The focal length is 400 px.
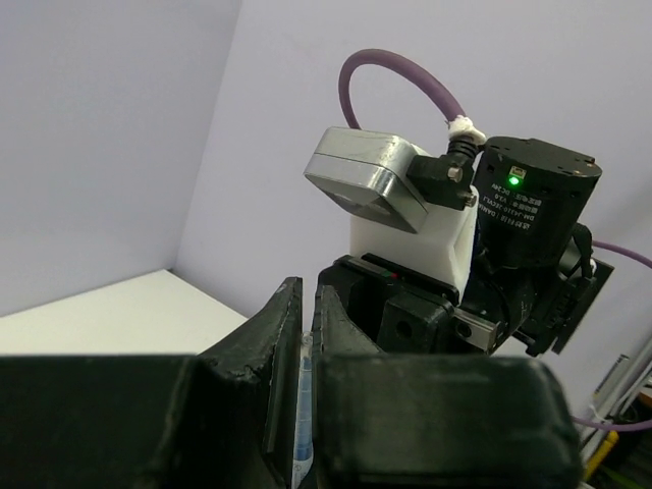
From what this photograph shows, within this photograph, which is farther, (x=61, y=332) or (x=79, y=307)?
(x=79, y=307)

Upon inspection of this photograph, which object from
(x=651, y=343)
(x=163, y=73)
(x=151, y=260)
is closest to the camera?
(x=651, y=343)

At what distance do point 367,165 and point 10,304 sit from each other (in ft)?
2.695

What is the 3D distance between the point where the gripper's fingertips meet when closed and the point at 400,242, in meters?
0.046

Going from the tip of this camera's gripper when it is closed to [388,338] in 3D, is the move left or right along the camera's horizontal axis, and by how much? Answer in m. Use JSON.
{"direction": "right", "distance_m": 0.030}

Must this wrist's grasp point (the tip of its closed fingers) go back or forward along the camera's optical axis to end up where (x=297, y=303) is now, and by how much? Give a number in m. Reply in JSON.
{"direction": "back", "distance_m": 0.027}

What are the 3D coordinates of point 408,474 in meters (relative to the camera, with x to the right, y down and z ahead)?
(0.006, 0.016, 0.029)

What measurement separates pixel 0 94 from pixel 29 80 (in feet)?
0.139

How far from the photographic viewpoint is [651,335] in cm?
68.3

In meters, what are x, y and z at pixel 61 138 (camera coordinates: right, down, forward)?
(-0.435, -0.181, 0.651)

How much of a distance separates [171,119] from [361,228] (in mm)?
787

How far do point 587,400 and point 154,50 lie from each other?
1037 millimetres

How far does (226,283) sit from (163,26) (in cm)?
58.2

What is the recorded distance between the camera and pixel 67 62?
60.4 cm

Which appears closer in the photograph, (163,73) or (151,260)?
(163,73)

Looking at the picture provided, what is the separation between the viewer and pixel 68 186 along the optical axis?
0.702m

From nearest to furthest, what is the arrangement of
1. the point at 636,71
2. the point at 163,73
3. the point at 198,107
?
the point at 636,71 → the point at 163,73 → the point at 198,107

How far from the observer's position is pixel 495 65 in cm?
69.7

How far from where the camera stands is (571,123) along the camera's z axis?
669 mm

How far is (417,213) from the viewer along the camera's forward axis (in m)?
0.150

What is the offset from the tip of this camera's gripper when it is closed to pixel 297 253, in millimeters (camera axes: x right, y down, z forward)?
(-59, -5, 780)

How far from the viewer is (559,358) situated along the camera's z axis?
29.50 inches

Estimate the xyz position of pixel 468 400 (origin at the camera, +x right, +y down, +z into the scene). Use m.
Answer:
(0.011, 0.012, 0.031)

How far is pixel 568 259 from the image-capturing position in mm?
253

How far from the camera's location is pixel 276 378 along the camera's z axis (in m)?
0.070

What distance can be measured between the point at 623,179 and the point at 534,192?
0.620 m
